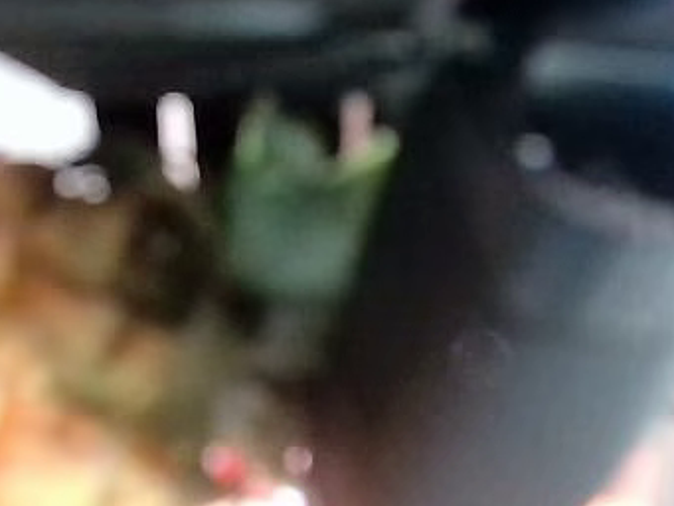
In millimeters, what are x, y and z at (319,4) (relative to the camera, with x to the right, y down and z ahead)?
(-2, -23, 58)

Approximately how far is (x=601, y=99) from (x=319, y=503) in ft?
0.182

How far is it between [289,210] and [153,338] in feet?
0.085

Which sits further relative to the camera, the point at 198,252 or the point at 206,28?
the point at 198,252

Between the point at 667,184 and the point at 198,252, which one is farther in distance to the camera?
the point at 198,252

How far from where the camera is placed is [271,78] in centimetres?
7.4

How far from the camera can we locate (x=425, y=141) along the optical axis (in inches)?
2.29

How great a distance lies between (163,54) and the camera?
0.065 metres

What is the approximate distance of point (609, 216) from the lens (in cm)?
4.8

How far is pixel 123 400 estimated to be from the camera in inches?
2.96

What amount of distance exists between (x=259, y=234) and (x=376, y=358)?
0.028 metres

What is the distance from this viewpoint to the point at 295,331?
0.082 meters

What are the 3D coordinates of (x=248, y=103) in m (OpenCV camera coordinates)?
(-0.013, -0.021, 0.086)

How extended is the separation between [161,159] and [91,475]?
0.050m

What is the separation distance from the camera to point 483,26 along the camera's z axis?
0.060m

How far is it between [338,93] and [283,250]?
0.073ft

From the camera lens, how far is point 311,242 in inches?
3.21

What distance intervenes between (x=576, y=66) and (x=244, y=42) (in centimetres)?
3.2

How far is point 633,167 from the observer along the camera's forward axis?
60 millimetres

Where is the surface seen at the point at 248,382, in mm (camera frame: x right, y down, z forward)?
(-12, 18, 80)
